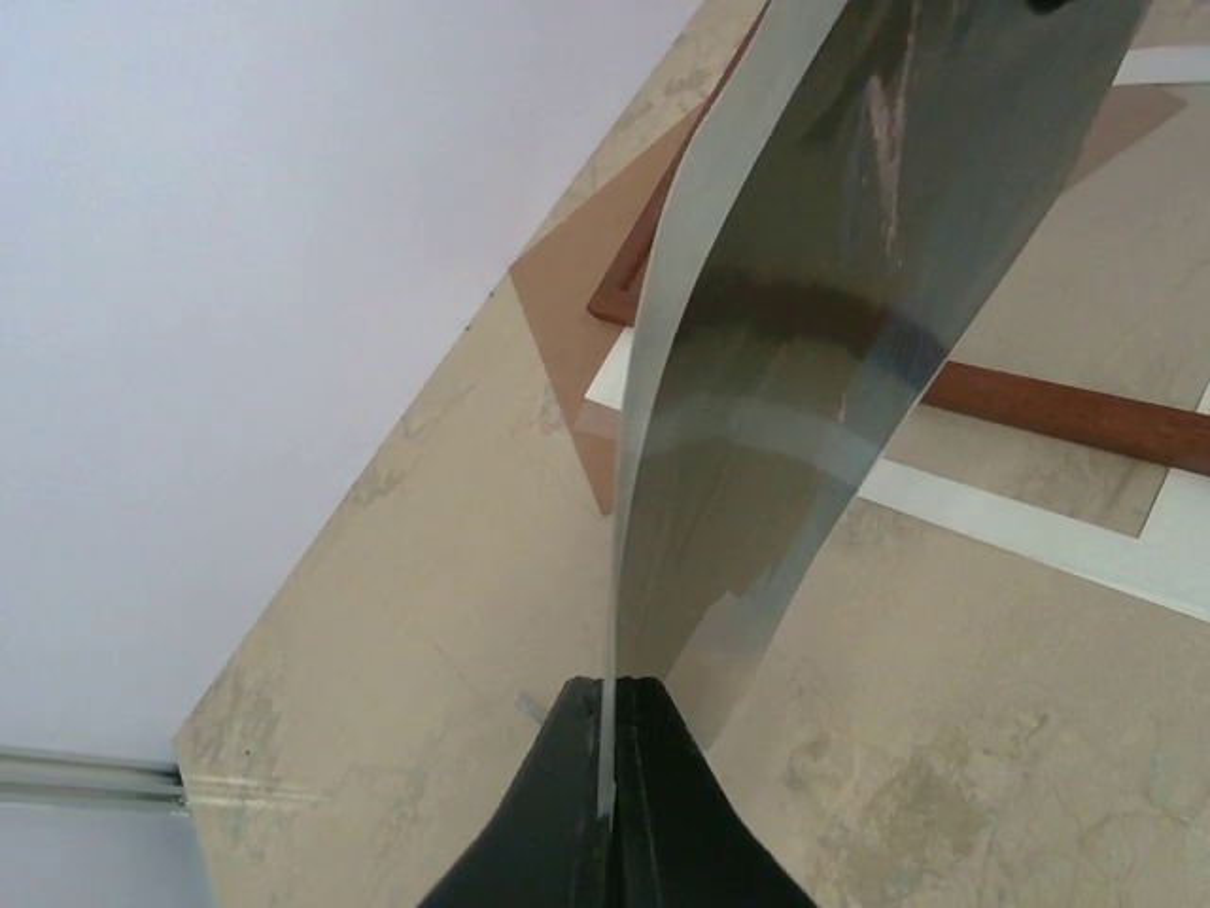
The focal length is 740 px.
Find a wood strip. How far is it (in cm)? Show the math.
Location: (1154, 434)
Endpoints: (1065, 440), (1077, 388)
Span in pixels = sqrt((1077 - 1065)**2 + (440 - 388)**2) = 53 px
Actual span ~ 2.5 cm
Distance from the camera = focal length * actual span / span in pixels = 740 * 2.5 / 53 = 34.9 cm
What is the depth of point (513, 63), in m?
0.613
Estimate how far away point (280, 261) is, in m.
0.569
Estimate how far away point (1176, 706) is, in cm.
29.1
